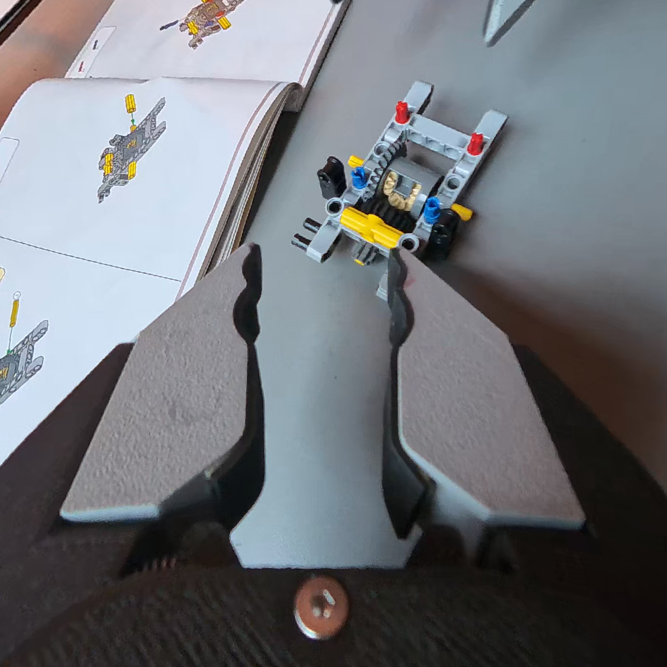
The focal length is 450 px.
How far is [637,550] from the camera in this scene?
2.46 inches

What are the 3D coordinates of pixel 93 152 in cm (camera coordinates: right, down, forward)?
(-13.7, -10.4, 24.5)

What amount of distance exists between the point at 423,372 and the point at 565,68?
17.7cm

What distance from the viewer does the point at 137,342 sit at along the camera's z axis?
3.64 inches

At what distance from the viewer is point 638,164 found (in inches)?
6.45

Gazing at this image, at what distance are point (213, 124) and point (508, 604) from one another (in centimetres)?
22.5

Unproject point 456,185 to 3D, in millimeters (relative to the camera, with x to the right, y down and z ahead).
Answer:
(48, -59, 173)

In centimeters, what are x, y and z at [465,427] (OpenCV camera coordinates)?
(2.2, 1.5, 7.8)

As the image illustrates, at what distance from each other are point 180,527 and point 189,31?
30.7 centimetres

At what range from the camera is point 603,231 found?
0.524 ft

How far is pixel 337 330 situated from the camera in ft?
0.58

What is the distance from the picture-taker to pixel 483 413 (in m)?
0.08

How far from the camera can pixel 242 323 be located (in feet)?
0.34

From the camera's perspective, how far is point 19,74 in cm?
32.0

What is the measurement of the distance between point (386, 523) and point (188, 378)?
0.306 feet

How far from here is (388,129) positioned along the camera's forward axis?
0.582 ft
